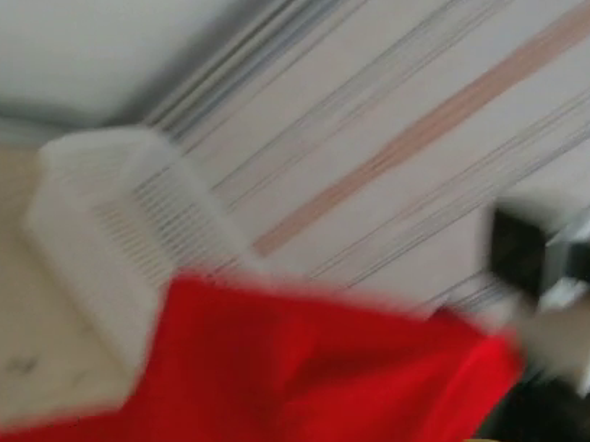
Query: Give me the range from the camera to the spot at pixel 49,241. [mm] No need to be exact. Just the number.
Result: 597
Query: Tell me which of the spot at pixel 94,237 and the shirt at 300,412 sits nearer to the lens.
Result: shirt at 300,412
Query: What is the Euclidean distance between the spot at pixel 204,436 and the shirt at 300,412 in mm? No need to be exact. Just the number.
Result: 38
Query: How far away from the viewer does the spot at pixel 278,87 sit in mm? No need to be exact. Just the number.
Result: 835
